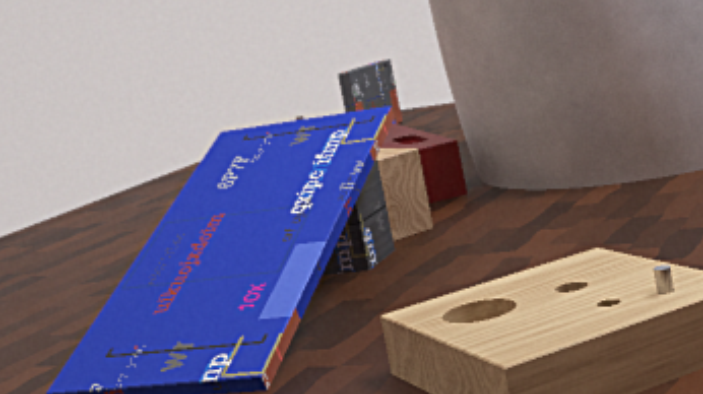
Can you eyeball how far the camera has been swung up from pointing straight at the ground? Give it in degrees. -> approx. 81°
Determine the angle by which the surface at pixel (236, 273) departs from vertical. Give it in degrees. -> approx. 68°
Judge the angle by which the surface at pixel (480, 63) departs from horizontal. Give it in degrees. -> approx. 86°
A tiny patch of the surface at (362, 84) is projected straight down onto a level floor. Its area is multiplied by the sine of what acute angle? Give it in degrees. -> approx. 1°
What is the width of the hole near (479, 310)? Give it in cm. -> approx. 2.4 cm
